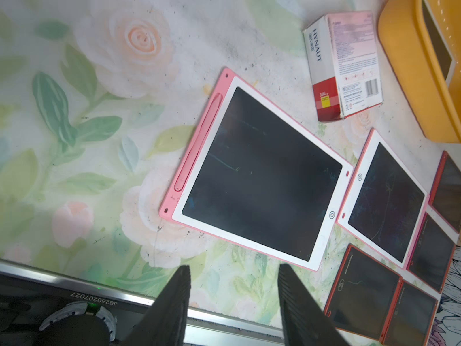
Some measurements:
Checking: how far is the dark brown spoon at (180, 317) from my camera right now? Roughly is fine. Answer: There isn't a dark brown spoon in this view.
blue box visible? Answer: nope
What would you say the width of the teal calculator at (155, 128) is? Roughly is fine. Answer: No teal calculator in view, so I can't say.
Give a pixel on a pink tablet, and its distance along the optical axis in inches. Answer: (261, 173), 11 inches
